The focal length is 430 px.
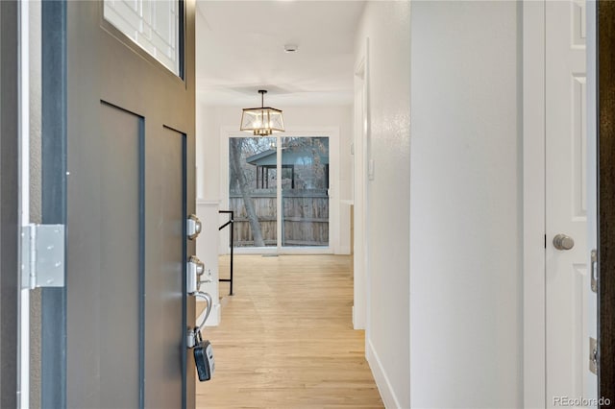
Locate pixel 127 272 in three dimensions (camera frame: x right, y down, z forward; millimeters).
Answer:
(-359, 135, 850)

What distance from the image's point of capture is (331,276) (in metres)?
5.58

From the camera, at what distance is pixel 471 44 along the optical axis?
170 cm

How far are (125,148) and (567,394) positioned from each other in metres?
1.88

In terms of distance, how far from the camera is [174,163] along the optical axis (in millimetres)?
1128

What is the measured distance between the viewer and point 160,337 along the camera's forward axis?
40.5 inches

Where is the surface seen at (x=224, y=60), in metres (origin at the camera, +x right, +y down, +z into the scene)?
(-0.91, -1.58, 4.68)

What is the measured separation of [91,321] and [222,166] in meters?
6.95

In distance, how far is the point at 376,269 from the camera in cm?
260

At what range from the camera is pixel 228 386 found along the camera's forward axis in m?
2.47

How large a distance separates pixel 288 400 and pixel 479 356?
1.08m

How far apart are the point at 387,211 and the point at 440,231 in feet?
1.62

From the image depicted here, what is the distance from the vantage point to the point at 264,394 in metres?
2.38

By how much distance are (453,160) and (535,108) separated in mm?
389

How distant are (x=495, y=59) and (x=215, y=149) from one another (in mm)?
6287

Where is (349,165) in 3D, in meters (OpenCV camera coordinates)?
(0.73, -0.68, 7.46)

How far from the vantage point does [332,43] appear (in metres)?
4.04

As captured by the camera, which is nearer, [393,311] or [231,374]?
[393,311]

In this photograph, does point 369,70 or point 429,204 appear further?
point 369,70

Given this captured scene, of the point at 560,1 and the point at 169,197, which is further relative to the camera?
the point at 560,1

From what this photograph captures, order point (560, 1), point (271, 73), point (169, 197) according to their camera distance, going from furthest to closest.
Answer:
1. point (271, 73)
2. point (560, 1)
3. point (169, 197)

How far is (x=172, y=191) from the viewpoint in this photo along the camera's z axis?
1107 millimetres

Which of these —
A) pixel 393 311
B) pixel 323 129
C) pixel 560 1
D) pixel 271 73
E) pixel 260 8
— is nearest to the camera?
pixel 560 1
